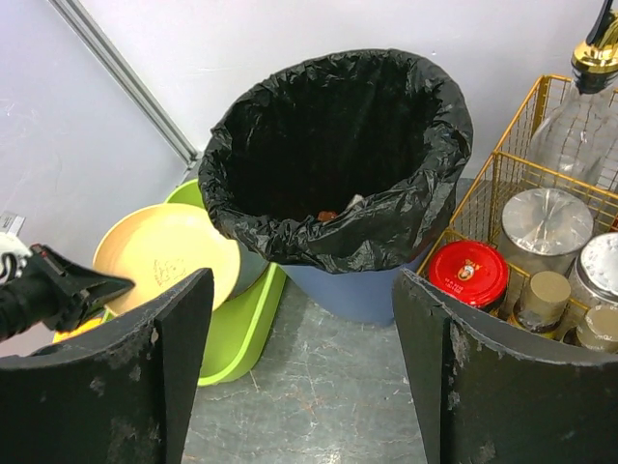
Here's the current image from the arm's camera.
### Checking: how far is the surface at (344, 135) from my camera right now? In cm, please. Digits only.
48.4

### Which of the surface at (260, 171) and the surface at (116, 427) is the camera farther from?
surface at (260, 171)

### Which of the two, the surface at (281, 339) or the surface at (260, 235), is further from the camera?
surface at (281, 339)

